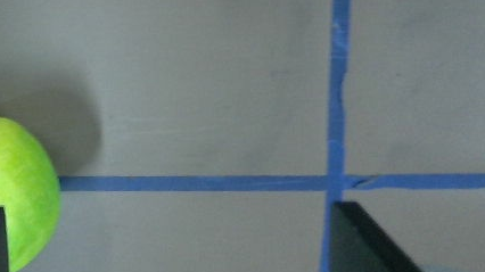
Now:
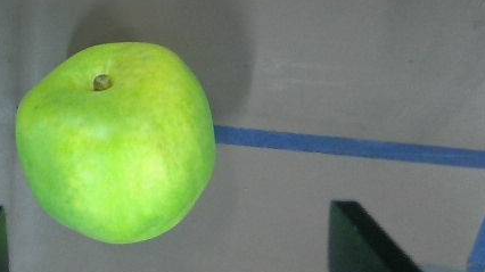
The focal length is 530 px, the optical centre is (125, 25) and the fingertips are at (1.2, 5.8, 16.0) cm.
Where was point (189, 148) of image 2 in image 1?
[16, 201]
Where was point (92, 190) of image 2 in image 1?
out of view
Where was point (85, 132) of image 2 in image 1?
out of view
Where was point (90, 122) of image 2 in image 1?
out of view
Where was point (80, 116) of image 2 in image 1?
out of view
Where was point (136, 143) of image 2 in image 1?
out of view
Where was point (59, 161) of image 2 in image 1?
out of view
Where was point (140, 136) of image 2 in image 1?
out of view
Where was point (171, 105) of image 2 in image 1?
out of view
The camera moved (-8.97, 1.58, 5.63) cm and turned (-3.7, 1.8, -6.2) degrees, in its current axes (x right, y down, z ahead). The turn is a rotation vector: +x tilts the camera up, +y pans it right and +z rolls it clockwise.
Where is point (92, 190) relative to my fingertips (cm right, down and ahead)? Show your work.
Same point in image 1: out of view, so can't triangulate
Depth by eye ≈ 20.5 cm
Right of the camera = (x − centre x) × depth ÷ focal length = (92 − 125) × 20.5 ÷ 530 = -1.3 cm
Down from the camera = (y − centre y) × depth ÷ focal length = (190 − 25) × 20.5 ÷ 530 = 6.4 cm
Offset = (right, down, depth) − fingertips = (-1.3, 6.4, 20.5) − (1.2, 5.8, 16.0) = (-2.5, 0.6, 4.5) cm
Between the fingers? no
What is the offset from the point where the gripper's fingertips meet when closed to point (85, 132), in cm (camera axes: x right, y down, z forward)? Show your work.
Same point in image 1: out of view, so can't triangulate
Depth by eye ≈ 20.5 cm
Right of the camera = (x − centre x) × depth ÷ focal length = (85 − 125) × 20.5 ÷ 530 = -1.5 cm
Down from the camera = (y − centre y) × depth ÷ focal length = (132 − 25) × 20.5 ÷ 530 = 4.1 cm
Offset = (right, down, depth) − fingertips = (-1.5, 4.1, 20.5) − (1.2, 5.8, 16.0) = (-2.7, -1.7, 4.5) cm
Between the fingers? no
